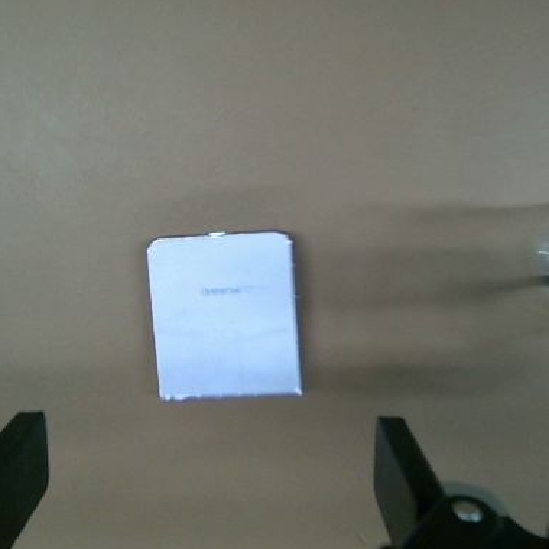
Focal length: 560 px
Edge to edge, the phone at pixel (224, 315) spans 7.7 centimeters.
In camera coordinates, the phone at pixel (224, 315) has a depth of 29.7 centimeters.
